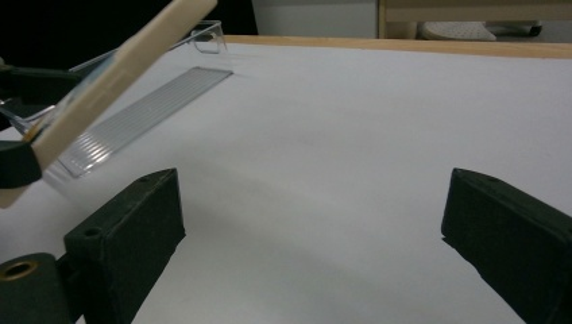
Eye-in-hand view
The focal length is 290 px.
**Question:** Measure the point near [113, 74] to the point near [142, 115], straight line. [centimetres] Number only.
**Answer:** 26.7

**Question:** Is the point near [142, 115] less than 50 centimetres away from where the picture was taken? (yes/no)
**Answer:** yes

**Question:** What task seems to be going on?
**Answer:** A beige object seems to be being moved by a second gripper near a clear plastic item on a table.

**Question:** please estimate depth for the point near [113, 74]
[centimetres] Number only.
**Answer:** 13.4

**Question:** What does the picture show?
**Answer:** Two dark gripper fingers are open over a white tabletop, with a clear ridged plastic item and a blurry beige object held by another dark gripper at the left.

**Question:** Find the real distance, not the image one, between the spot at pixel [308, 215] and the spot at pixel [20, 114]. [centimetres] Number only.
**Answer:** 26.8

